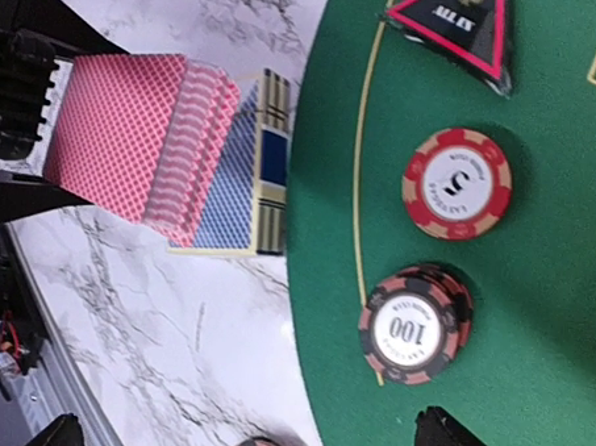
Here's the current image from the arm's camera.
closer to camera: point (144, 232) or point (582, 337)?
point (582, 337)

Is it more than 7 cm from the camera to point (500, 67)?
Yes.

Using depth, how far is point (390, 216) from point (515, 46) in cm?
8.8

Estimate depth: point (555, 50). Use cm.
15.0

